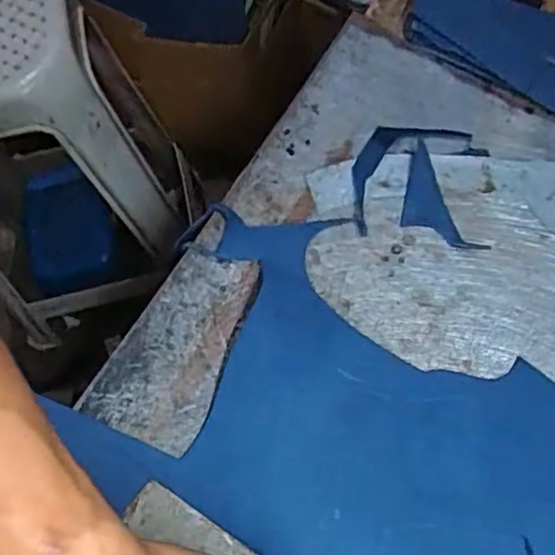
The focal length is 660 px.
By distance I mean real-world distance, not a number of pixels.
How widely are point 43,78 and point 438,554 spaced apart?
2.939 ft

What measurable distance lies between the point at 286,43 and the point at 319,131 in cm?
102.7

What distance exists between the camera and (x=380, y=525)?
1.283 feet

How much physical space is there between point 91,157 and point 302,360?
785 mm

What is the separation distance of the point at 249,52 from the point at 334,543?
1242 mm

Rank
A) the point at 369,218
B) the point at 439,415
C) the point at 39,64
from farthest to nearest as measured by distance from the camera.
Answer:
the point at 39,64
the point at 369,218
the point at 439,415

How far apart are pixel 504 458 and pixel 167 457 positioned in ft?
0.714

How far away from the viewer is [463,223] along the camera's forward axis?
479 mm

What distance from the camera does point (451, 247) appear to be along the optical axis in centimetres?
46.9

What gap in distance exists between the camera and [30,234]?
1.455 metres

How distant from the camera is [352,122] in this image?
0.518 metres

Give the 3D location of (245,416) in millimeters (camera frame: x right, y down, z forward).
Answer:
(-21, 92, 427)

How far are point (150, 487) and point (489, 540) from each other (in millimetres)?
214

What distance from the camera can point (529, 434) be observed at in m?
0.407

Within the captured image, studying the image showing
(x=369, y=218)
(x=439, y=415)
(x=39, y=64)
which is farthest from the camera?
(x=39, y=64)

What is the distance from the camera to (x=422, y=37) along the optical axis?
0.537m

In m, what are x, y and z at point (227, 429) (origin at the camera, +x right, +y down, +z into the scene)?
(-0.032, 0.100, 0.424)

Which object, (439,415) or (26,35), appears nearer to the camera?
(439,415)

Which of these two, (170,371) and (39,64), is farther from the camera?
(39,64)

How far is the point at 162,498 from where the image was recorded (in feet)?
1.316

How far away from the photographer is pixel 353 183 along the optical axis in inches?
19.57

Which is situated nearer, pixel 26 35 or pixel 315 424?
pixel 315 424

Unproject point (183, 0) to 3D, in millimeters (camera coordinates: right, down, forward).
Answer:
(-193, -579, 1574)
